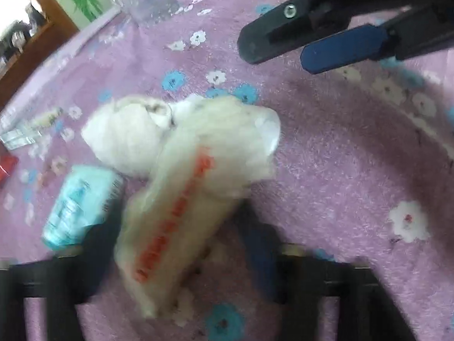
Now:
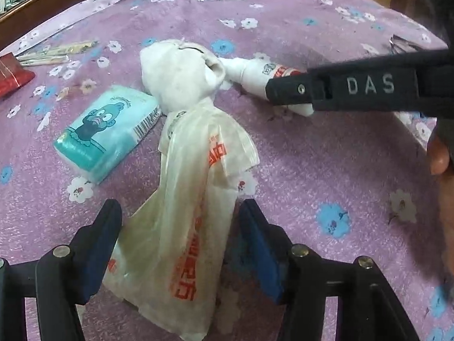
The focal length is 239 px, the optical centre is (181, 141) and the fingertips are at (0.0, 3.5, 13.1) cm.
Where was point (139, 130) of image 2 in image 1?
[107, 207]
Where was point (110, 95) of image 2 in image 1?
[73, 179]
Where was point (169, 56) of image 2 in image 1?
[111, 123]
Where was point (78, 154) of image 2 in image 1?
[60, 246]
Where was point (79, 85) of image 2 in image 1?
[51, 167]
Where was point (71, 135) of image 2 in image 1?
[50, 229]
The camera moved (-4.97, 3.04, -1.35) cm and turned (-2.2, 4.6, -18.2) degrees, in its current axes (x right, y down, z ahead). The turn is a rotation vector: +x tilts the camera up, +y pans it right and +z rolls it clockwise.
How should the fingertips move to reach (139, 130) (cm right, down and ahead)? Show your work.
In image 1: (107, 207)
Lens distortion: too large to triangulate
Depth ≈ 16.5 cm
Right of the camera = (x − centre x) × depth / focal length = (139 − 181) × 16.5 / 239 = -2.9 cm
Down from the camera = (y − centre y) × depth / focal length = (130 − 141) × 16.5 / 239 = -0.8 cm
Offset = (right, down, depth) − fingertips = (-2.9, -0.8, 16.5) − (0.0, 3.5, 13.1) = (-2.9, -4.3, 3.4) cm
Would closing now pinch that exact spot? no
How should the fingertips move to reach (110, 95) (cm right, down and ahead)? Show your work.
In image 1: (73, 179)
Lens distortion: too large to triangulate
Depth ≈ 18.2 cm
Right of the camera ≈ -5.7 cm
Down from the camera ≈ -3.7 cm
Offset = (right, down, depth) − fingertips = (-5.7, -3.7, 18.2) − (0.0, 3.5, 13.1) = (-5.7, -7.2, 5.1) cm
Would closing now pinch that exact spot? no
